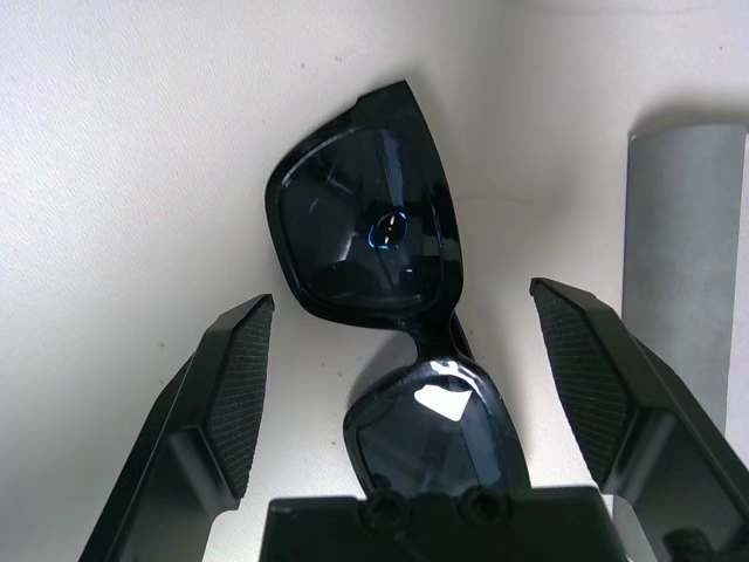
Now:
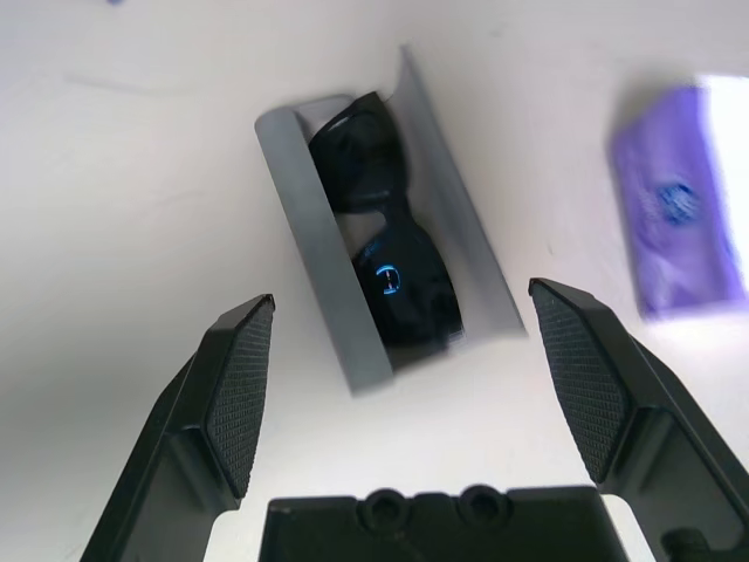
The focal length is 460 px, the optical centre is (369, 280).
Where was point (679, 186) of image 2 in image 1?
out of view
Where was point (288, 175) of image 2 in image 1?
[695, 274]
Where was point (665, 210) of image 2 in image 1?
out of view
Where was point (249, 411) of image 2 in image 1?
on the gripper
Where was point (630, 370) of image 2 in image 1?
on the gripper
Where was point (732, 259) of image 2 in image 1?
out of view
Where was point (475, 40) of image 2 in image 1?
out of view
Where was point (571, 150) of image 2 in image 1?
out of view
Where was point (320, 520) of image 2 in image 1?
on the gripper
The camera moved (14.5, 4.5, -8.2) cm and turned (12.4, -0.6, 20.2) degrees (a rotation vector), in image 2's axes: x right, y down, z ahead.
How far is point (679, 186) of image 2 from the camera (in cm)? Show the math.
Same point in image 1: out of view, so can't triangulate
Depth ≈ 23.8 cm
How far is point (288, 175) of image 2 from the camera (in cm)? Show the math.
Same point in image 1: (695, 274)
Lens distortion: small
Corrected for the turn = (695, 274) rotated by (-12.4, 0.6, -20.2) degrees = (695, 258)
Parallax in x = 695 − 288 = 407 px
Pixels from centre = 695 − 369 = 326 px
Depth = (focal length × move right − pixels from centre × move ahead) ÷ parallax = (460 × 14.5 − 326 × (-8.2)) ÷ 407 = (6670 − (-2673.2)) ÷ 407 = 9343.2 ÷ 407 = 23.0 cm
